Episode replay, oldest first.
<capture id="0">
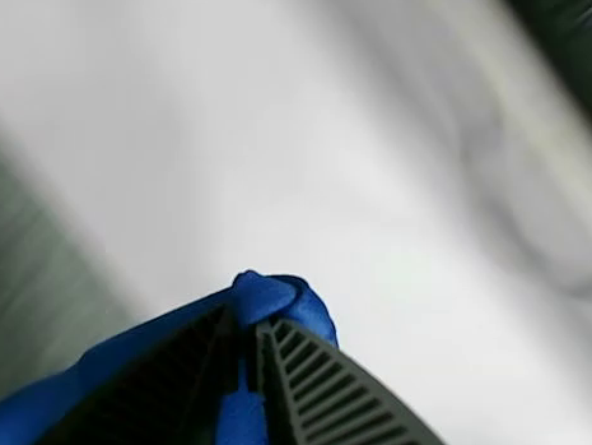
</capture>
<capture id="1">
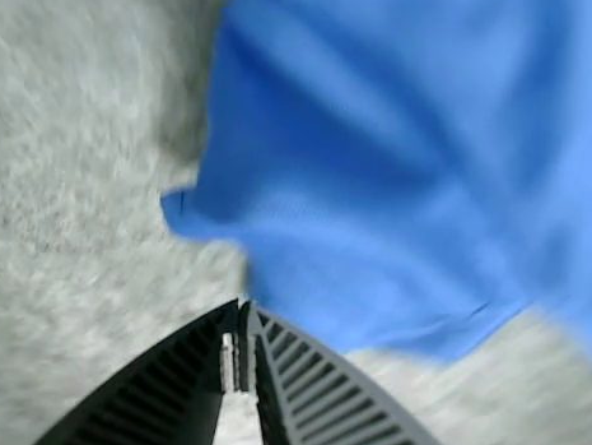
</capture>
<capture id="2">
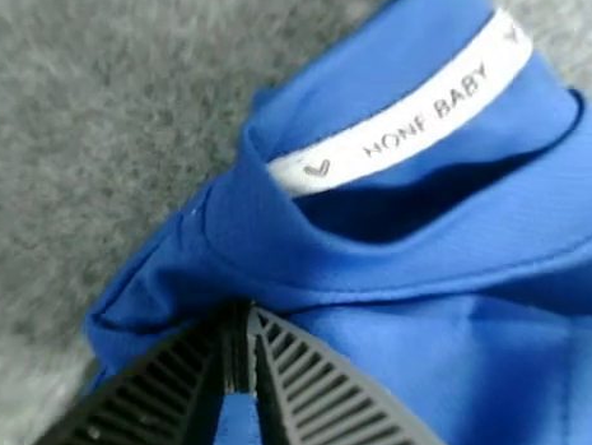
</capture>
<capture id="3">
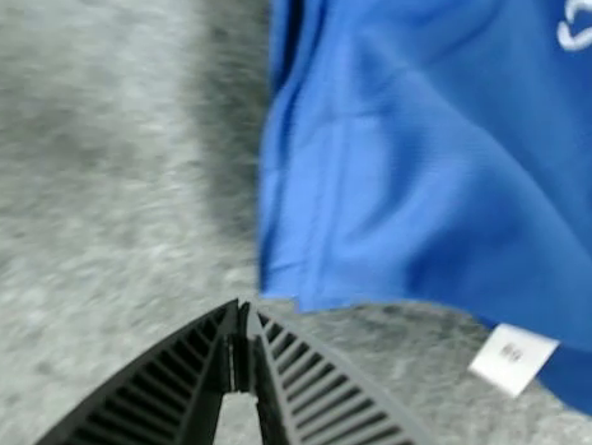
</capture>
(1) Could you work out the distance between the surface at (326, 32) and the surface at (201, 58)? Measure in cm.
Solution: It comes to 3.8 cm.
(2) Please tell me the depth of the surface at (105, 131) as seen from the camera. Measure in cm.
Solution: 17.1 cm, roughly.
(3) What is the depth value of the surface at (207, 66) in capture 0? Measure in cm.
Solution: The camera is 36.6 cm from the surface at (207, 66) in capture 0.
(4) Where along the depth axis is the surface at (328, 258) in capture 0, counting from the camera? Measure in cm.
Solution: About 37.0 cm.
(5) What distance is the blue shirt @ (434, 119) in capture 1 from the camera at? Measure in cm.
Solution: Looks like 16.7 cm.
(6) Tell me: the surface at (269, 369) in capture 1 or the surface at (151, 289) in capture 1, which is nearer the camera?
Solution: The surface at (269, 369) in capture 1 is nearer the lens.
